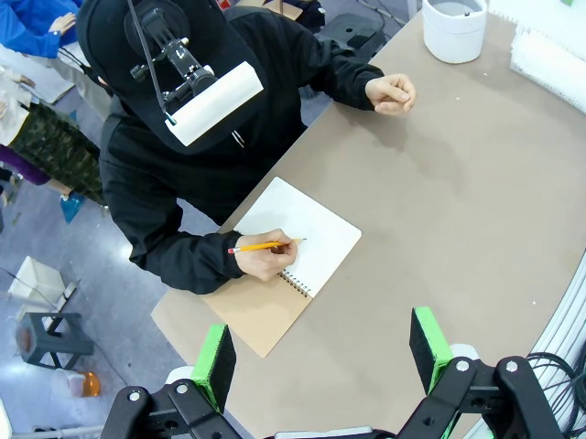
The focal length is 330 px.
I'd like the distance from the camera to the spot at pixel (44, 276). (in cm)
~172.5 cm
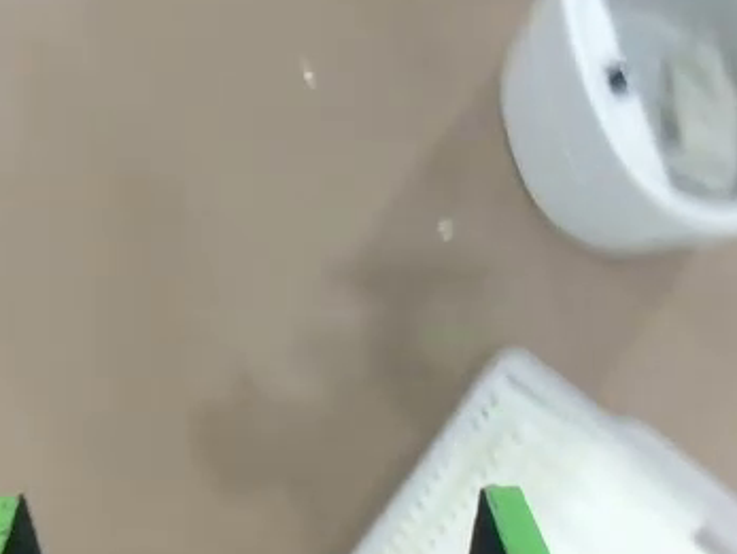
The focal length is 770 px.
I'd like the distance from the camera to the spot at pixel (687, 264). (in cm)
~40.0 cm
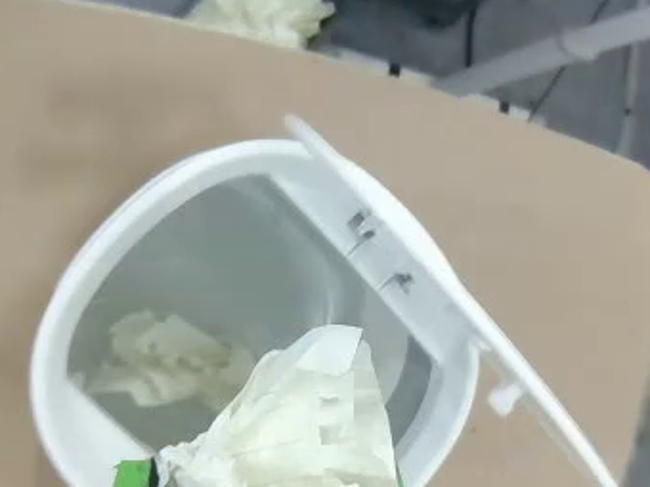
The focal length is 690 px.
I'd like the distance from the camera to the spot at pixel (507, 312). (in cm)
~38.5 cm
